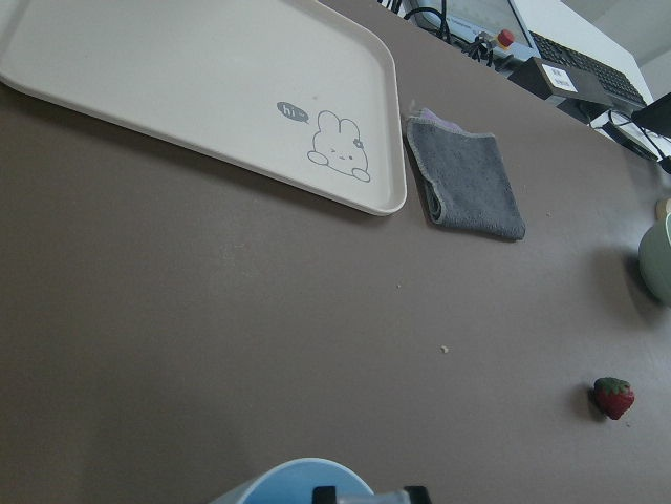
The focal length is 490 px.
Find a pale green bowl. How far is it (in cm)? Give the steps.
Position in the image: (655, 244)
Opposite edges: (654, 224), (654, 295)
Apparent size = 295 - 224 = 71 px
Real size ≈ 8.7 cm
Distance from the camera = focal length * real size / apparent size = 490 * 8.7 / 71 = 60.0 cm
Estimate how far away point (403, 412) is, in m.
0.327
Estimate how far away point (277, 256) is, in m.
0.327
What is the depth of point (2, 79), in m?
0.271
